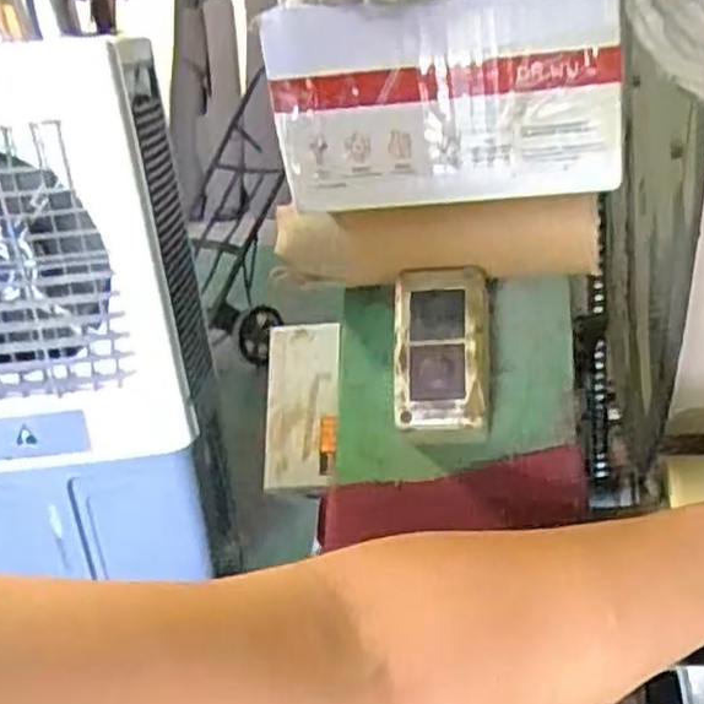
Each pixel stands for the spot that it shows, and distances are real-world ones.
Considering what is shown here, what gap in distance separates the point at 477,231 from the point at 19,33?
1.932 metres

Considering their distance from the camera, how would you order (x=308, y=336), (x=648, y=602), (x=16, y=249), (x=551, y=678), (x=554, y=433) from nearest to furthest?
1. (x=551, y=678)
2. (x=648, y=602)
3. (x=554, y=433)
4. (x=308, y=336)
5. (x=16, y=249)

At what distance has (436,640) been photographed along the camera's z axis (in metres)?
0.292

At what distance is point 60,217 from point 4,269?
0.636 feet

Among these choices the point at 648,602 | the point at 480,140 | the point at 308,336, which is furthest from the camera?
the point at 308,336

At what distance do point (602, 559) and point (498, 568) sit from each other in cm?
4.6

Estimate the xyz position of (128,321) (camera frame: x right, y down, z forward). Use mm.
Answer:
(-532, -70, 2151)

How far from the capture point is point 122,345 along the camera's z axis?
216.4cm

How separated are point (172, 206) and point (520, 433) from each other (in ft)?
6.906

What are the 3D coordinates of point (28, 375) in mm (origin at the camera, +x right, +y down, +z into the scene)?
(-784, 61, 2210)

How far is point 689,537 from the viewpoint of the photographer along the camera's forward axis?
1.182ft

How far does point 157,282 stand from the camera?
2.167m

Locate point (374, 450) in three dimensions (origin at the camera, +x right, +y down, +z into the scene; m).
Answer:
(0.011, 0.049, 0.428)

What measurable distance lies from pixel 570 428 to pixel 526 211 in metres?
0.105

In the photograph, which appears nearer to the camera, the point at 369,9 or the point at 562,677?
the point at 562,677

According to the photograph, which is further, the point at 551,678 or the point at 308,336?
the point at 308,336

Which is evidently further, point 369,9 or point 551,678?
point 369,9

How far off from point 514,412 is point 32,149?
1834mm

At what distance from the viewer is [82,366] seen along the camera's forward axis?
2197 millimetres

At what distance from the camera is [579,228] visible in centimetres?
40.0

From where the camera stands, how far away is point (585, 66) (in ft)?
1.157

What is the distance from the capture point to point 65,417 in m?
2.244

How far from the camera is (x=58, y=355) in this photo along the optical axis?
2.188 m
